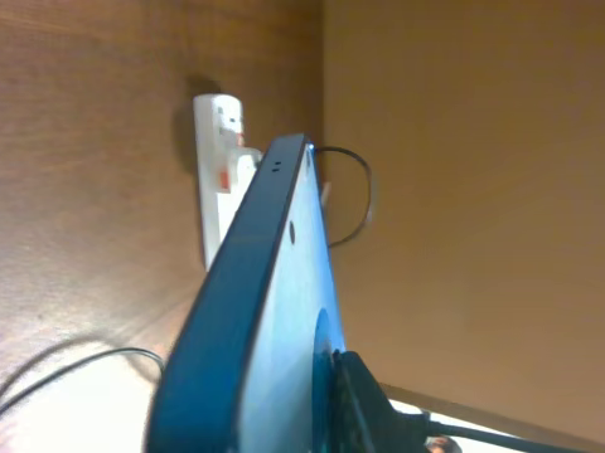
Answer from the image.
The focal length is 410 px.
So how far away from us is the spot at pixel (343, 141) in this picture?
79.2 cm
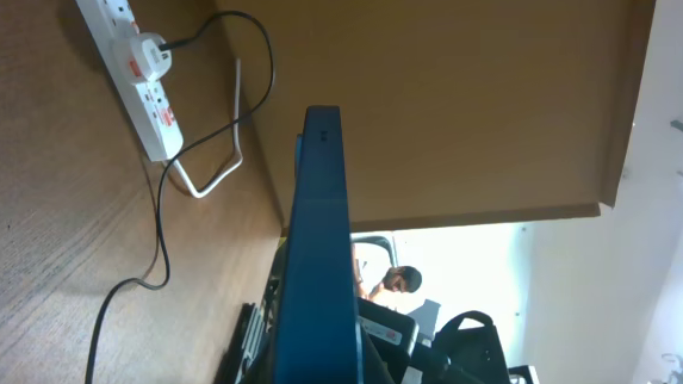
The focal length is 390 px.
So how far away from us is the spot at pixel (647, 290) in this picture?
318.6 cm
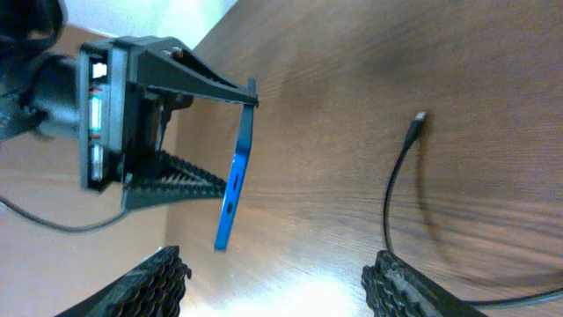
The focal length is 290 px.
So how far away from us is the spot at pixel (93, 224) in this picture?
75.8 cm
